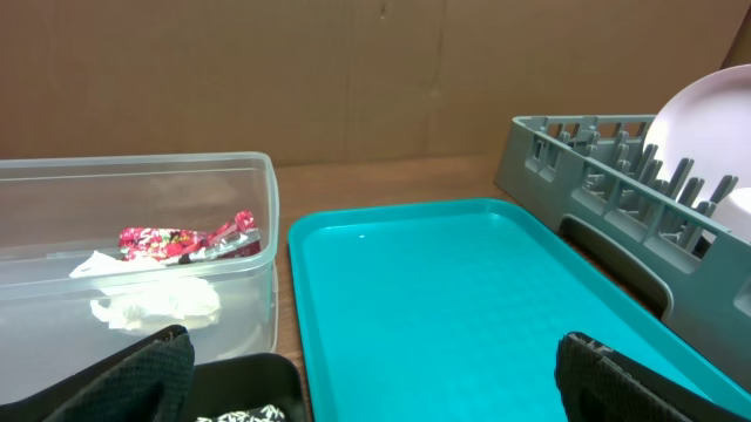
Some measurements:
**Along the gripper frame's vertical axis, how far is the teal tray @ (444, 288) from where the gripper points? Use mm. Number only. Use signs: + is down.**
158

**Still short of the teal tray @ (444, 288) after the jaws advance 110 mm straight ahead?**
Yes

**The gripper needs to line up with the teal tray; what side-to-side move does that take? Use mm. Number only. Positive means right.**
65

